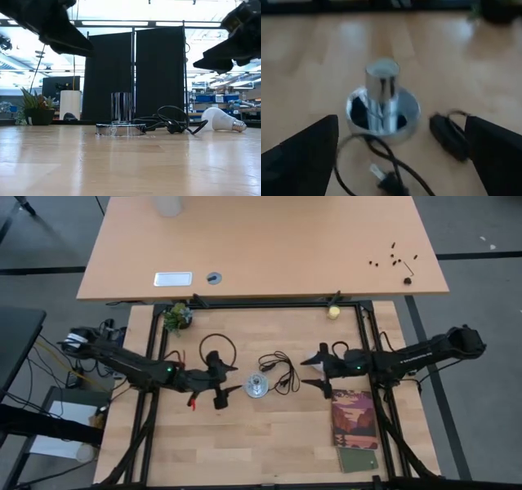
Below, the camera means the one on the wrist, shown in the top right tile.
sideways move needed to align with the socket at column 383, row 100, in centimetres? Use signs: + is right.
Answer:
-0.6
Would the socket at column 383, row 100 remain out ahead of the end effector after it moves 30 cm forward?
Answer:
No
